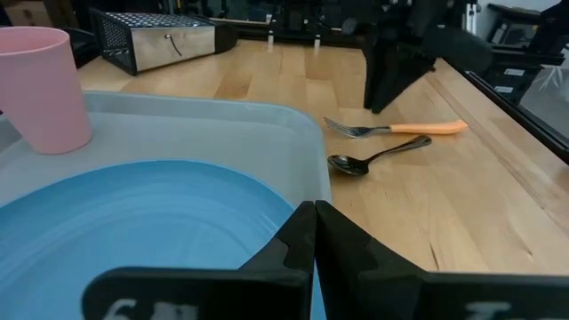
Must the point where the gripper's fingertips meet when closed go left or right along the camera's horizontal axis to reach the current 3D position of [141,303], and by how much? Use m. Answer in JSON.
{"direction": "left", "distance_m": 0.029}

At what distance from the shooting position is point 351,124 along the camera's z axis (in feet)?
1.318

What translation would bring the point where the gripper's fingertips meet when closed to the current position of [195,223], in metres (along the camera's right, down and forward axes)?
(-0.087, 0.032, 0.129)

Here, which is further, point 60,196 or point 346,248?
point 60,196

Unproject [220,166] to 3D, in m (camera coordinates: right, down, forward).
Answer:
(-0.059, 0.004, 0.253)

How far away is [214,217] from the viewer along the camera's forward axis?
24.5 centimetres

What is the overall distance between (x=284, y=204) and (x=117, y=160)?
0.192 meters

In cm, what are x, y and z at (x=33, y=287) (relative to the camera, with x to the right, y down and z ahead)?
(-16.4, 8.1, 18.5)

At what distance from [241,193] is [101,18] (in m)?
0.438

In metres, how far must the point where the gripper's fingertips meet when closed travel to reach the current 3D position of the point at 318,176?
0.182

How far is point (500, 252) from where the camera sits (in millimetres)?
246

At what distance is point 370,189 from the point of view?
0.973 ft

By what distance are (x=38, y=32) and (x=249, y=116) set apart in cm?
22.6

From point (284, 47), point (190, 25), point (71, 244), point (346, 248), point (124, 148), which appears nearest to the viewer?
point (346, 248)

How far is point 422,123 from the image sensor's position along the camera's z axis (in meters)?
0.421

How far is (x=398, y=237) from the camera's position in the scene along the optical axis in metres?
0.250

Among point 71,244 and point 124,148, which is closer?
point 71,244

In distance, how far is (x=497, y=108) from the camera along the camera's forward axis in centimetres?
48.7

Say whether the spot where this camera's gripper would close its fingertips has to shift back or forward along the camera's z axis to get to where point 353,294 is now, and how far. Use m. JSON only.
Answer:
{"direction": "back", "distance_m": 0.049}

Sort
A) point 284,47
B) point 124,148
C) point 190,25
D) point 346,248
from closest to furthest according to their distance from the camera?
point 346,248
point 124,148
point 190,25
point 284,47

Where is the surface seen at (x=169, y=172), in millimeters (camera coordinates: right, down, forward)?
(-104, 8, 254)

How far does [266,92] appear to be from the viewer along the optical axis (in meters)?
0.460

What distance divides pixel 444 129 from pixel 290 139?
21.4cm

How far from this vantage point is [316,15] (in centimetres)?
67.2

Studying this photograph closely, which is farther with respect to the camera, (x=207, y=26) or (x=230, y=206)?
(x=207, y=26)

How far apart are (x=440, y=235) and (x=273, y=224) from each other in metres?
0.152

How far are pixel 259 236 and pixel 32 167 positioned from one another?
237mm
